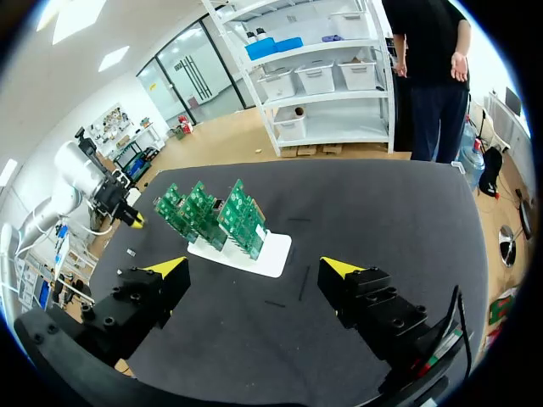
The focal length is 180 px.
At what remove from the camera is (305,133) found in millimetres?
1539

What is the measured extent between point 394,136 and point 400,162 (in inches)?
51.02

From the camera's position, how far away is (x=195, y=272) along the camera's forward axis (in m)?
0.333

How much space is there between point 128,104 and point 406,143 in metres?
5.140

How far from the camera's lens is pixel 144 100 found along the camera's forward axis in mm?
3381

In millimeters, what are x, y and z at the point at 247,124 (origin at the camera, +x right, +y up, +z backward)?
(-213, 1195, -2742)

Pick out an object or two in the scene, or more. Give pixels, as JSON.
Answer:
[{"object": "boards", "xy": [210, 213]}]

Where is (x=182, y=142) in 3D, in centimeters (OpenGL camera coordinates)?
(-164.9, 116.8, -344.3)

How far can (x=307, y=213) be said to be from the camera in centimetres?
33.2

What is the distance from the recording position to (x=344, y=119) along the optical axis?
154.1 centimetres

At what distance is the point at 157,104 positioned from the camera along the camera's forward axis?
3681 millimetres

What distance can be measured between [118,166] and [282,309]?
161.69 inches

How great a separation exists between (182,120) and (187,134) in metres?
0.388

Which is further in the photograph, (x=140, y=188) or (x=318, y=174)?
(x=140, y=188)

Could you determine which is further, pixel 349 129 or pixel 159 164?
pixel 159 164

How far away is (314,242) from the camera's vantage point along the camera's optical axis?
285mm

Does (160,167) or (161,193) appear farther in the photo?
(160,167)

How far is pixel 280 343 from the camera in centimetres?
19.1
